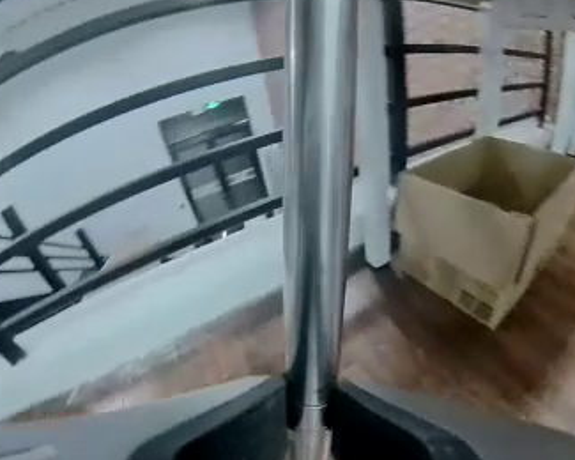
| the cardboard box at [489, 223] camera distance | 36 centimetres |
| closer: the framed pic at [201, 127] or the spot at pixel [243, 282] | framed pic not visible |
| far object the spot at pixel [547, 345] vs the spot at pixel [328, 331] | the spot at pixel [547, 345] |
